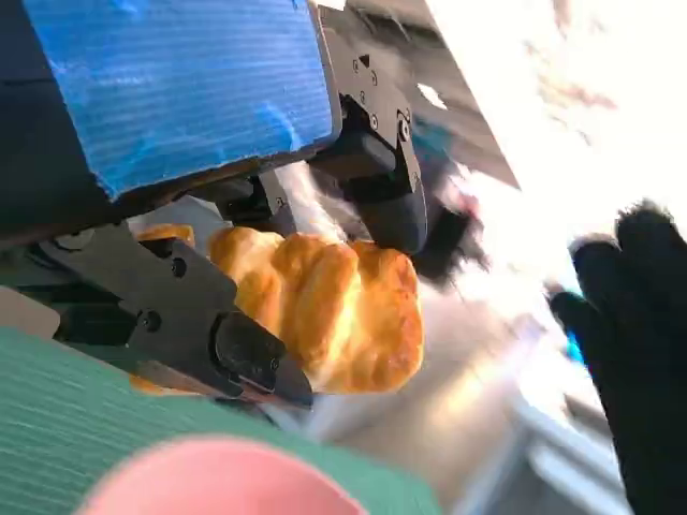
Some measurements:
In three-dimensional space, how far apart are pixel 112,408 and the bowl at 216,476?
0.166 m

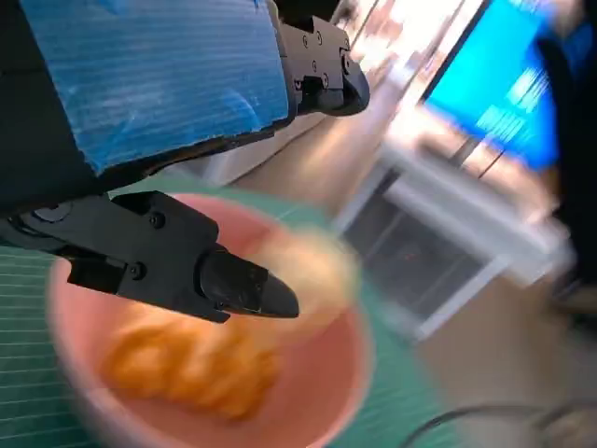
In three-dimensional space, how far apart are pixel 31,360 and pixel 236,405?
0.134 m

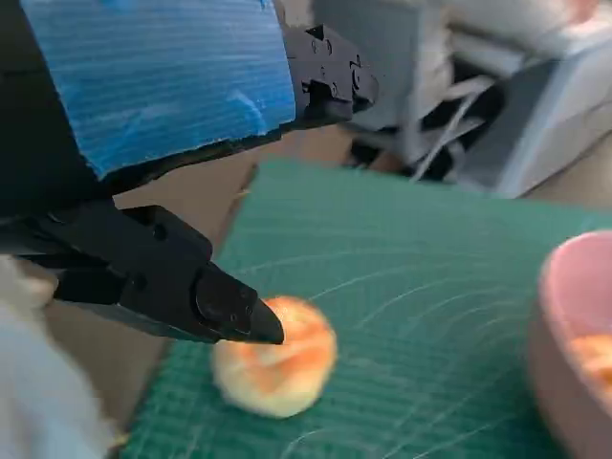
In three-dimensional space, how far apart are the bun at 276,369 and pixel 573,285?
0.220 m

